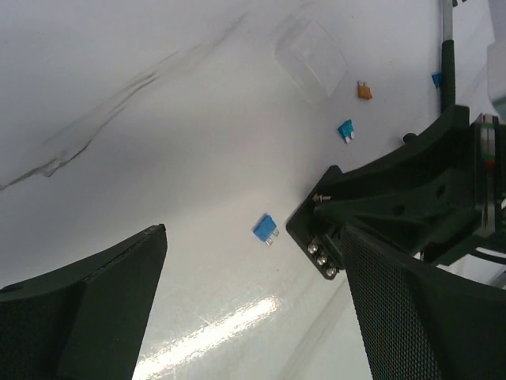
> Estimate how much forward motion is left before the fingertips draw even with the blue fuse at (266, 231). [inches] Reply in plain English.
I'd say 2.0 inches.
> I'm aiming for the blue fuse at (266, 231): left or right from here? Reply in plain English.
Easy: right.
